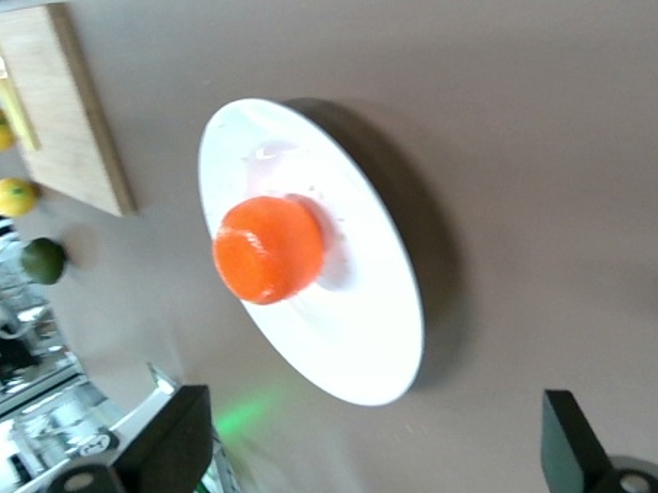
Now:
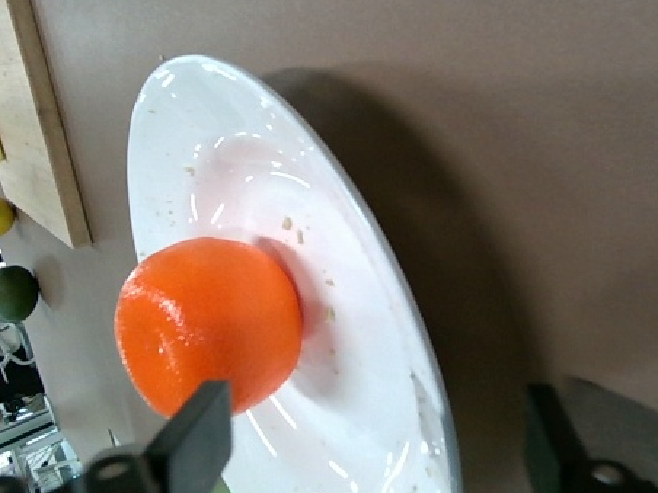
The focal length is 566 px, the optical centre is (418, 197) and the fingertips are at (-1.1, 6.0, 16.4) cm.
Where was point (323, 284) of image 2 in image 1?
[337, 221]
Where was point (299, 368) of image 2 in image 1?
[323, 272]
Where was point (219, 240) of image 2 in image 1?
[270, 200]
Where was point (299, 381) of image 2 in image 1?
[324, 281]
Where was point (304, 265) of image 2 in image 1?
[324, 211]
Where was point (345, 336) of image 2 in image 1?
[353, 251]
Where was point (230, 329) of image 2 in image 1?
[285, 248]
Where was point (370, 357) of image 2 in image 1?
[369, 261]
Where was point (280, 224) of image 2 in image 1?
[305, 187]
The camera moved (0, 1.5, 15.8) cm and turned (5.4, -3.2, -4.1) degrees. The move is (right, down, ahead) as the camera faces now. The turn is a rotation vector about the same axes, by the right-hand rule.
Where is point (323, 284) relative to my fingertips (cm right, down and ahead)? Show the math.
Same point in image 1: (337, 221)
Lens distortion: small
Corrected for the turn = (337, 221) rotated by (-5.4, 3.2, 4.1) degrees = (365, 270)
Parallax in x = 365 - 323 = 42 px
Pixels from centre = 365 - 418 = -53 px
Depth = (focal length * move right - pixels from centre * move ahead) / parallax = (566 * 0 - (-53) * 15.8) / 42 = (0 - (-837.4)) / 42 = 837.4 / 42 = 19.9 cm
Right of the camera = (x - centre x) * depth / focal length = (323 - 418) * 19.9 / 566 = -3.3 cm
Down from the camera = (y - centre y) * depth / focal length = (284 - 197) * 19.9 / 566 = 3.1 cm
From the fingertips = (right, down, depth) - fingertips = (-3.3, 3.1, 19.9) - (-1.1, 6.0, 16.4) = (-2.2, -2.9, 3.5) cm
If I closed now, would that point be between the fingertips? no
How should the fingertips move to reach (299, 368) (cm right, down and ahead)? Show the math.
Same point in image 1: (323, 272)
Lens distortion: small
Corrected for the turn = (323, 272) rotated by (-5.4, 3.2, 4.1) degrees = (347, 320)
Parallax in x = 347 - 299 = 48 px
Pixels from centre = 347 - 418 = -71 px
Depth = (focal length * move right - pixels from centre * move ahead) / parallax = (566 * 0 - (-71) * 15.8) / 48 = (0 - (-1121.8)) / 48 = 1121.8 / 48 = 23.4 cm
Right of the camera = (x - centre x) * depth / focal length = (299 - 418) * 23.4 / 566 = -4.9 cm
Down from the camera = (y - centre y) * depth / focal length = (368 - 197) * 23.4 / 566 = 7.1 cm
From the fingertips = (right, down, depth) - fingertips = (-4.9, 7.1, 23.4) - (-1.1, 6.0, 16.4) = (-3.8, 1.1, 7.0) cm
If I closed now, would that point be between the fingertips? no
